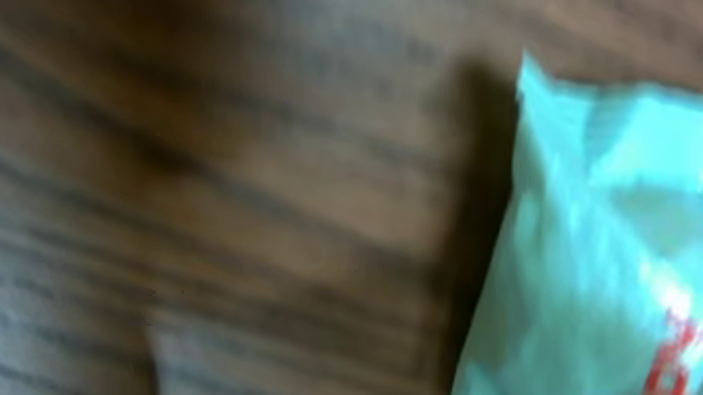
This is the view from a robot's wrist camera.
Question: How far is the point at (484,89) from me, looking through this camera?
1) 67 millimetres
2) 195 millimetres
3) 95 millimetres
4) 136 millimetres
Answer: 3) 95 millimetres

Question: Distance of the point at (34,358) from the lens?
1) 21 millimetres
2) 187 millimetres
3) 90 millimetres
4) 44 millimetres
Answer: 3) 90 millimetres

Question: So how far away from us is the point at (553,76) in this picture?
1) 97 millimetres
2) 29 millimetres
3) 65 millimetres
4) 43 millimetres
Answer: 1) 97 millimetres

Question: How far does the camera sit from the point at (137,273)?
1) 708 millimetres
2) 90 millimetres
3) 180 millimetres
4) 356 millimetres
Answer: 2) 90 millimetres

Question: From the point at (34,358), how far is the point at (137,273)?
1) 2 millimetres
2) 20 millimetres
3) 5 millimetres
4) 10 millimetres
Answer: 2) 20 millimetres

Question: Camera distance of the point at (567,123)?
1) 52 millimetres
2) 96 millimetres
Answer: 2) 96 millimetres

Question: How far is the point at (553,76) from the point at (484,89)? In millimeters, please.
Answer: 11 millimetres

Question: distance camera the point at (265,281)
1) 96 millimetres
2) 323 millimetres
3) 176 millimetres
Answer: 1) 96 millimetres

